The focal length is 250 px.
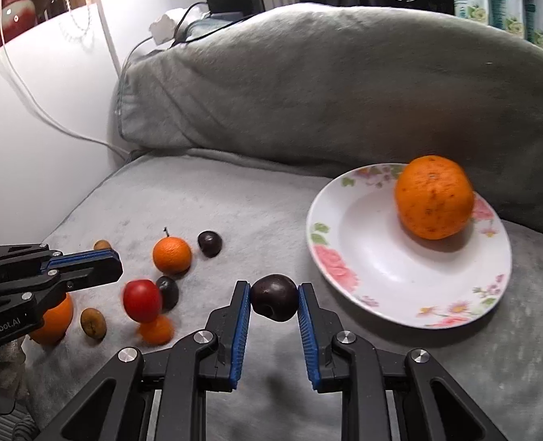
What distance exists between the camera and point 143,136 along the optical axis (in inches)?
15.93

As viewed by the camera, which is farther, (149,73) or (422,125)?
(149,73)

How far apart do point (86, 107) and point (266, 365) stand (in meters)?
0.525

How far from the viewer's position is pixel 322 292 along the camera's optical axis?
18.1cm

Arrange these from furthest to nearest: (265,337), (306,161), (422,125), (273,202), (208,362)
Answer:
(306,161) > (273,202) > (422,125) > (265,337) > (208,362)

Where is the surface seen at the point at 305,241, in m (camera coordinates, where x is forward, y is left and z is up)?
(0.221, -0.030, -0.019)

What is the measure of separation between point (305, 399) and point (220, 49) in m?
0.339

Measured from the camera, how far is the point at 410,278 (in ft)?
0.551

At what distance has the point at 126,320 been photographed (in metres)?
0.186

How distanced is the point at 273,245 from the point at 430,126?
18.7 cm

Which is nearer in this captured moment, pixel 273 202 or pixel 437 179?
pixel 437 179

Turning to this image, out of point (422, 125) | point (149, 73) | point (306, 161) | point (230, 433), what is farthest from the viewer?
point (149, 73)

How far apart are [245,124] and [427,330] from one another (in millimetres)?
292

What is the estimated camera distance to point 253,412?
11.9 centimetres

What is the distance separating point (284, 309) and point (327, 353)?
4.1cm

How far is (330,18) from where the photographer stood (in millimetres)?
168

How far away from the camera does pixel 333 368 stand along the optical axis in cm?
6.8

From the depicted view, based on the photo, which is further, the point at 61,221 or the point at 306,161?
the point at 61,221

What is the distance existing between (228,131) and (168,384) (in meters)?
0.320

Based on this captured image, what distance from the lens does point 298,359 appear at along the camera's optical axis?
5.69 inches

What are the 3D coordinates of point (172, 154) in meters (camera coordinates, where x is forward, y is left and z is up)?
(0.429, 0.185, 0.125)

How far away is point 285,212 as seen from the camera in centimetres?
25.5

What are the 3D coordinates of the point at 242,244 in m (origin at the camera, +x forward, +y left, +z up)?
(0.233, 0.027, -0.022)
